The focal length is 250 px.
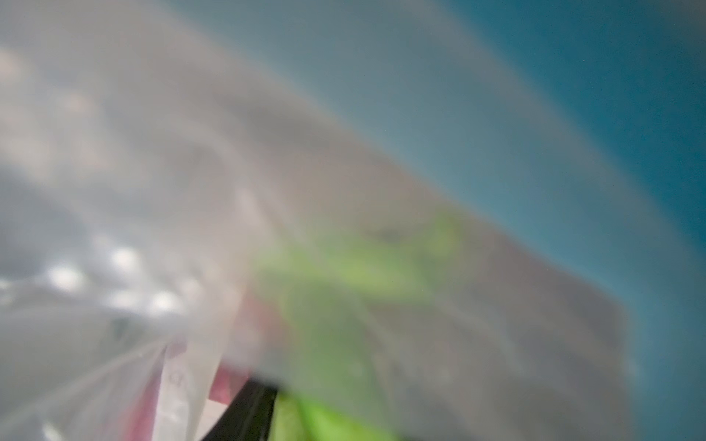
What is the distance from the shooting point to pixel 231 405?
62mm
